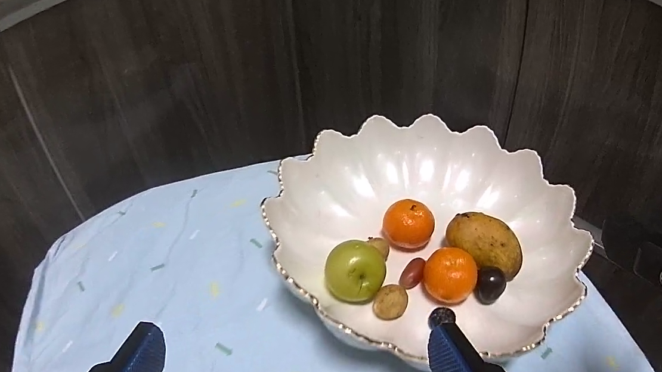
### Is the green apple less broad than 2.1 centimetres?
No.

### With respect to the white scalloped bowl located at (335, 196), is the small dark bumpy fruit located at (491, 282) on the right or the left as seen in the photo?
Right.

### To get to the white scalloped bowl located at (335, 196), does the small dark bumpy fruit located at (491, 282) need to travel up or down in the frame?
Up.

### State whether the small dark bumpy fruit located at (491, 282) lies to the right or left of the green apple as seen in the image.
Right.

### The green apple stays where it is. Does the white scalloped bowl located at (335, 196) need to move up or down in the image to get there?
Down.

